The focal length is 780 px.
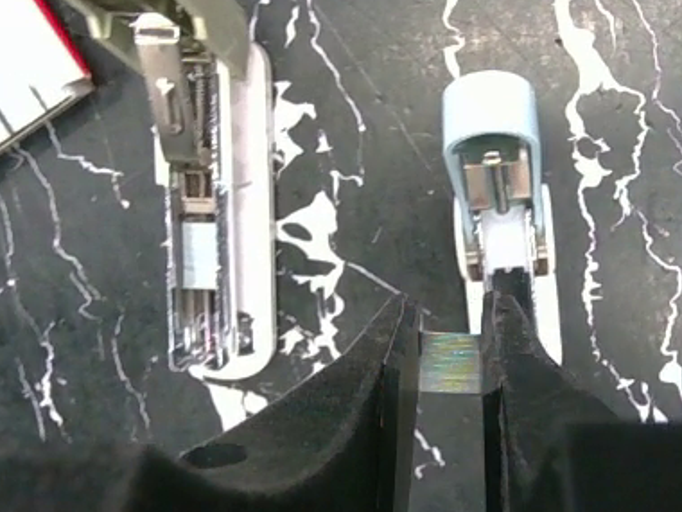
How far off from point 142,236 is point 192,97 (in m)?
0.066

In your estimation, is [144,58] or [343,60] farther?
[343,60]

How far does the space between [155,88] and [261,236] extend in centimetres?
5.7

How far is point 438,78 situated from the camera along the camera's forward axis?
234 millimetres

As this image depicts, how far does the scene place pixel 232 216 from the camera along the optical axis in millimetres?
238

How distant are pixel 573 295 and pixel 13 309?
0.183 metres

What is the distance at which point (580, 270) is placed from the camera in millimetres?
235

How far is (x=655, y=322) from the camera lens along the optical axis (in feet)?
0.761

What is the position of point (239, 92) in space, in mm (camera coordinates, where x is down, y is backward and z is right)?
(-46, -225, -27)

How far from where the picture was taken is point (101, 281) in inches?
10.67

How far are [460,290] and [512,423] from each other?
163mm

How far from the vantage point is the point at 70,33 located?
0.258 meters

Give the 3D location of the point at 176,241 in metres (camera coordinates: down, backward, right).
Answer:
(-0.004, -0.232, -0.045)

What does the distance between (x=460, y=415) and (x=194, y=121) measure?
0.399 feet

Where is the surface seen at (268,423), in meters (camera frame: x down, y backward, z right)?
(0.018, -0.089, -0.008)

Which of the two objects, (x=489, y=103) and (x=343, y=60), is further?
(x=343, y=60)

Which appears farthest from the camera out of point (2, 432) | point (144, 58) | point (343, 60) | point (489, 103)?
point (2, 432)

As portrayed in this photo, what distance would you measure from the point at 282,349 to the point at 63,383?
75 mm

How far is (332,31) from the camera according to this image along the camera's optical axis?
239mm

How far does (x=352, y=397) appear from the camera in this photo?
0.311 feet

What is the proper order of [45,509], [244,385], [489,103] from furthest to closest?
1. [244,385]
2. [489,103]
3. [45,509]

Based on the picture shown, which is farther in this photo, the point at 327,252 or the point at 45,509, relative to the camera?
the point at 327,252

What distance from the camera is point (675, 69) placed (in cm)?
21.7
